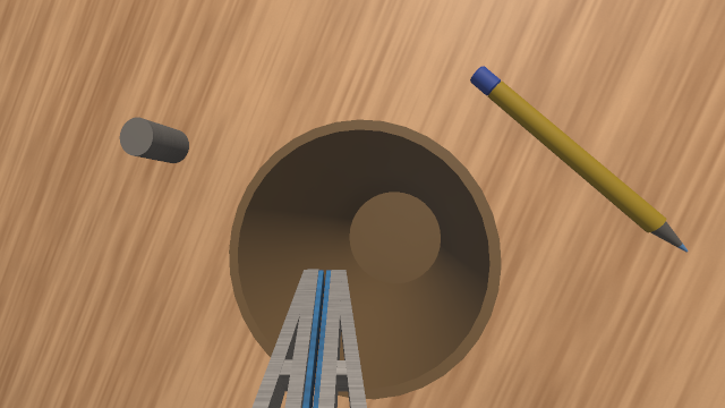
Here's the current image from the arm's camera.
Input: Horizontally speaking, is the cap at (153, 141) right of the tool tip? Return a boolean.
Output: false
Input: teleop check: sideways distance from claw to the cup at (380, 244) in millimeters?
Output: 20 millimeters right
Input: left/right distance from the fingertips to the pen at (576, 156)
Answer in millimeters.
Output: 116 millimeters right
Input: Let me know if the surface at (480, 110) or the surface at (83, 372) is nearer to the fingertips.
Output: the surface at (480, 110)
